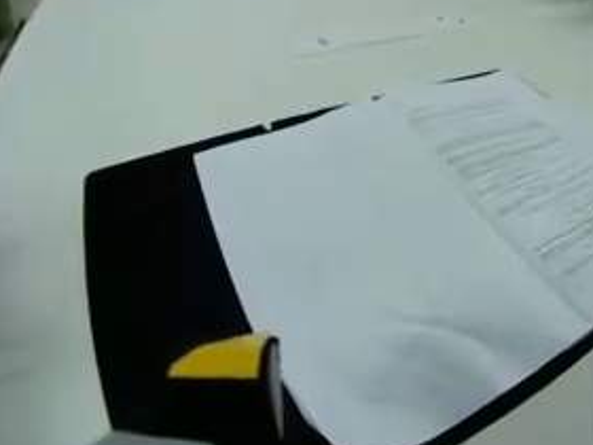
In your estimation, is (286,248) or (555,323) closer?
(555,323)

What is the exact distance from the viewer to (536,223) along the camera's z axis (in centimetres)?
30.4

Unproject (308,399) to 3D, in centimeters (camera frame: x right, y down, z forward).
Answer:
(0.1, 10.1, 24.4)

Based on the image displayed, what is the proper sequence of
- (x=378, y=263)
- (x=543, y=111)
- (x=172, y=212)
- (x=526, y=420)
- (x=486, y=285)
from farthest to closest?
(x=543, y=111) → (x=172, y=212) → (x=378, y=263) → (x=486, y=285) → (x=526, y=420)

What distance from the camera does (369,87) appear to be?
1.533 feet

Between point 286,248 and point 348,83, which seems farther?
point 348,83

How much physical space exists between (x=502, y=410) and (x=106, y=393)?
23.8cm

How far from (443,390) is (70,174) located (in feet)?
1.194

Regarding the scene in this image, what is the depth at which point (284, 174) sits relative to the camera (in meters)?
0.373

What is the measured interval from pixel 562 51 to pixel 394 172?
0.394 metres

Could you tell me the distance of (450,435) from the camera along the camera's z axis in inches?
8.71

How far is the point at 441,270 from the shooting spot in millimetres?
290

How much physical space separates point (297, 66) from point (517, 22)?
39.0cm

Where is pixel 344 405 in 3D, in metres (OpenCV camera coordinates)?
(0.020, 0.104, 0.238)

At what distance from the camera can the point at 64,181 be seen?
388 mm

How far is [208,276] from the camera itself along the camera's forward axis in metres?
0.311

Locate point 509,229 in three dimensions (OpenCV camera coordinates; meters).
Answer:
(0.156, 0.009, 0.305)

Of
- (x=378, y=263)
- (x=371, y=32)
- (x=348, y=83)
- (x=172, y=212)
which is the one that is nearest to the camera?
(x=378, y=263)

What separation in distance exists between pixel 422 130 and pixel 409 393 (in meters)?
0.248

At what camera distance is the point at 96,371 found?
0.264 m

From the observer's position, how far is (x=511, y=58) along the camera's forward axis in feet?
1.676

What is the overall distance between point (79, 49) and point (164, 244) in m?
0.431

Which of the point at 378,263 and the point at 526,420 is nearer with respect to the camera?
the point at 526,420
